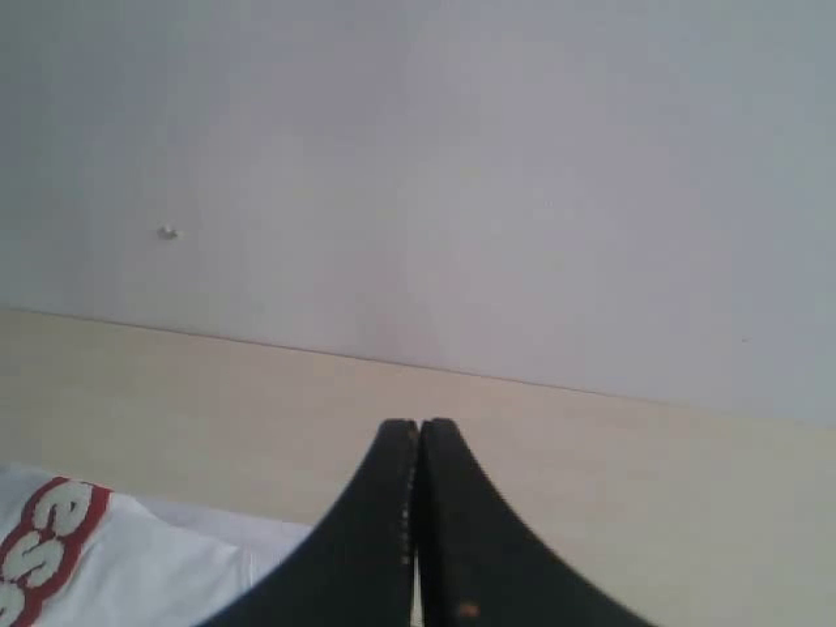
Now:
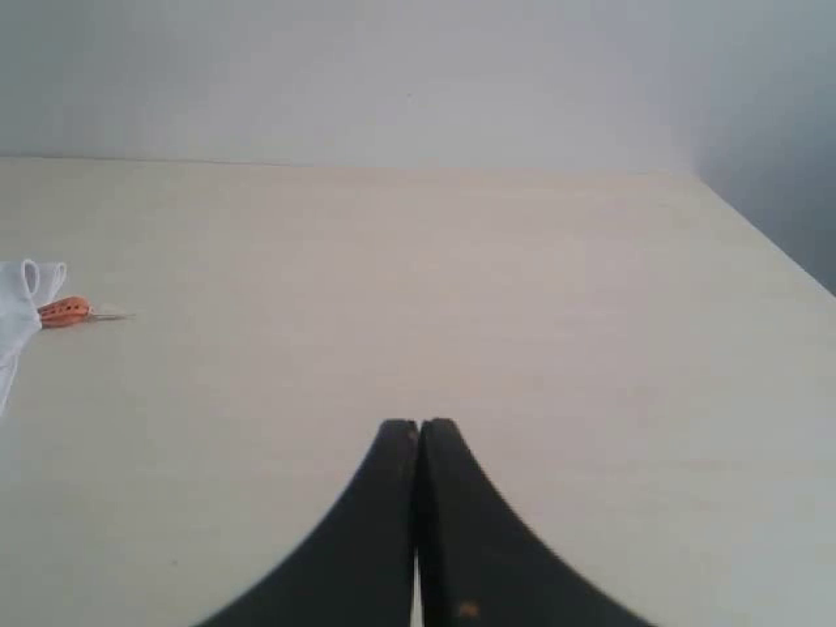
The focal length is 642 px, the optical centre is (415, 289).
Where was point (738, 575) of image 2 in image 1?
out of view
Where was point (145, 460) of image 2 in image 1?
out of view
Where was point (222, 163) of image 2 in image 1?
[530, 384]
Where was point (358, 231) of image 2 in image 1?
[687, 524]
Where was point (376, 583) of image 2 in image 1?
on the gripper
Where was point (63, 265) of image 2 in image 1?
hidden
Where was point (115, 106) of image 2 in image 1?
[437, 326]
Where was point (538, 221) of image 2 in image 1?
out of view
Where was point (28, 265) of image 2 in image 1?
hidden
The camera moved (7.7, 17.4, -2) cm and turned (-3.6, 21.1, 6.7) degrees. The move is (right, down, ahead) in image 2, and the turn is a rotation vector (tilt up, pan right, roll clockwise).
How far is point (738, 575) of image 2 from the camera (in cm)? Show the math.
Match in image 1: out of view, so can't triangulate
Depth by eye ≈ 30.3 cm
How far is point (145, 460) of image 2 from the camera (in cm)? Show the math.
Match in image 1: out of view, so can't triangulate
Depth by eye ≈ 33.3 cm
